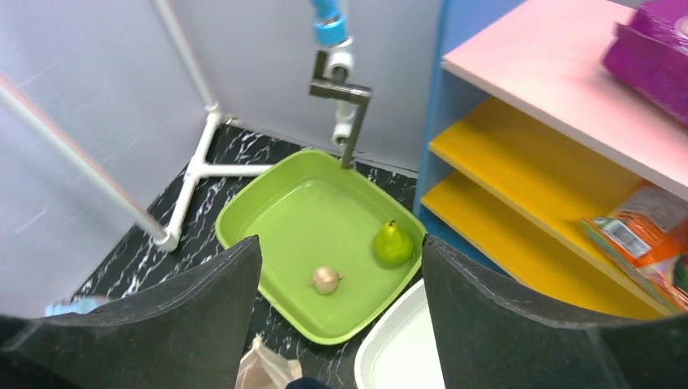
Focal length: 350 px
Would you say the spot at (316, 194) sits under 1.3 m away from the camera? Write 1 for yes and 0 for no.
1
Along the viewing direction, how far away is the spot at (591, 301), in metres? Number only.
0.46
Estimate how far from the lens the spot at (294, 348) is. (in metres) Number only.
0.60
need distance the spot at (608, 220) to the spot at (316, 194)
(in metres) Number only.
0.53
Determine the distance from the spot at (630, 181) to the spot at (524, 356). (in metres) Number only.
0.45
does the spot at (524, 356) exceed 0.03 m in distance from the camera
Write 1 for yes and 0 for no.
1
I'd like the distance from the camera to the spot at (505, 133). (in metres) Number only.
0.46
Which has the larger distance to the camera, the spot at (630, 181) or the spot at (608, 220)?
spot at (630, 181)
